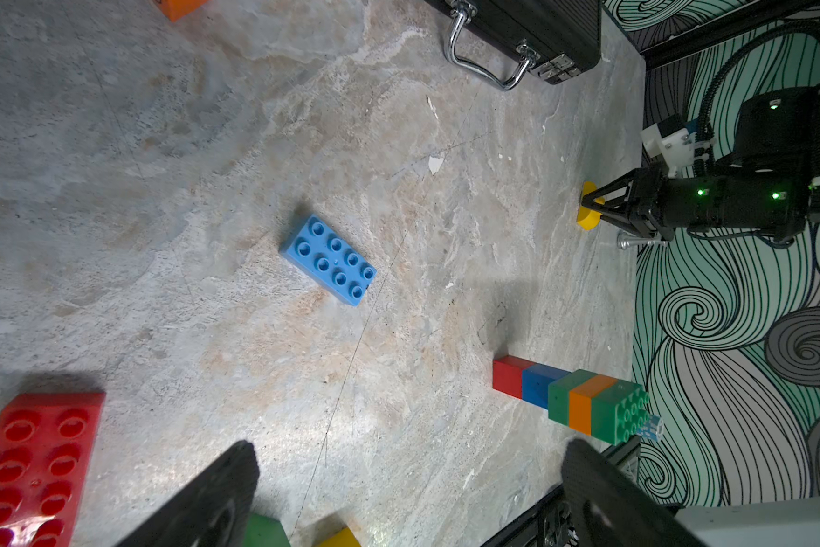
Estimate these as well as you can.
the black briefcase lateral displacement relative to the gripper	12.9 cm right
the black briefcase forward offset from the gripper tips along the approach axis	31.5 cm
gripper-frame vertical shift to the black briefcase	15.4 cm up
